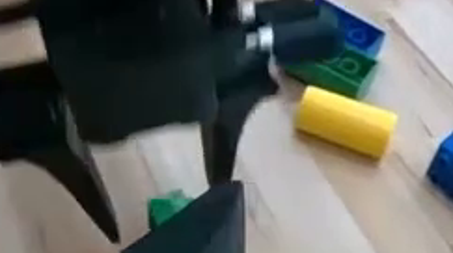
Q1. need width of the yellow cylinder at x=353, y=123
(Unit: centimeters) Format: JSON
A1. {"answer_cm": 3.0}

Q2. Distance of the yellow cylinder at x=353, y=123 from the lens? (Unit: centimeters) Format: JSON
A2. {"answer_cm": 38.1}

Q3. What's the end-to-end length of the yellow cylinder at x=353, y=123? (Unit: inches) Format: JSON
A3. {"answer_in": 2.4}

